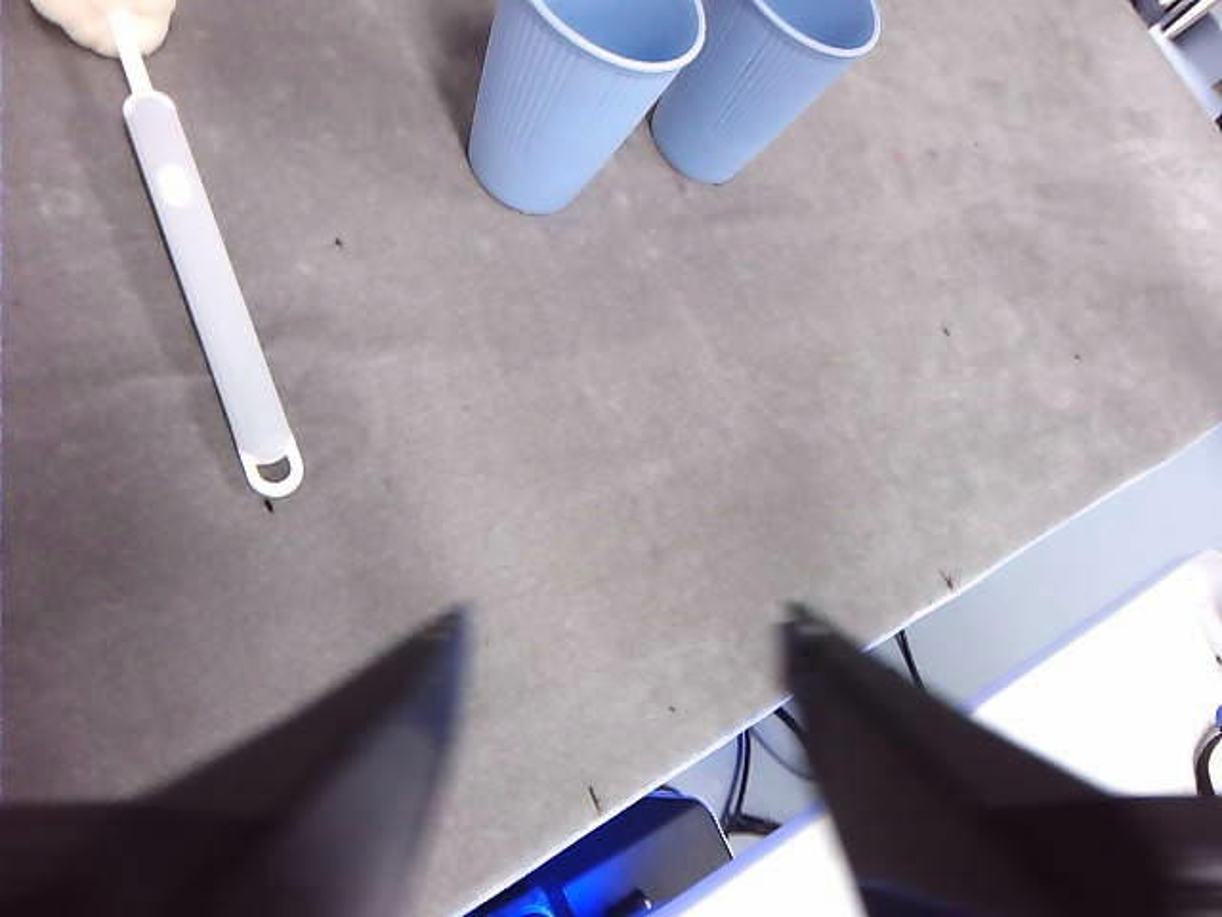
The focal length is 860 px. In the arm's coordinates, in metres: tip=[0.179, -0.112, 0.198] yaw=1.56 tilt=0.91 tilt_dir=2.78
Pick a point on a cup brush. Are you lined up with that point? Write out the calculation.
Cup brush: at (201, 287)
Where the gripper would land if lowered vertically: (395, 790)
Error right in the image ≈ -0.093 m
Error up in the image ≈ 0.166 m
Image right, in the arm's axes = (cos(yaw), sin(yaw)) = (cos(1.56), sin(1.56)) = (0.011, 1.000)
Image up, in the arm's axes = (-sin(yaw), cos(yaw)) = (-1.000, 0.011)
Move = error right × image right + error up × image up = -0.093 × (0.011, 1.000) + 0.166 × (-1.000, 0.011) = (-0.167, -0.091) m
Goal = tip + move = (0.179, -0.112) + (-0.167, -0.091) = (0.012, -0.203) m
Distance to move = √((-0.167)² + (-0.091)²) = 0.190 m
Lined up (within 0.02 m)? 0.190 ≥ 0.02, so no
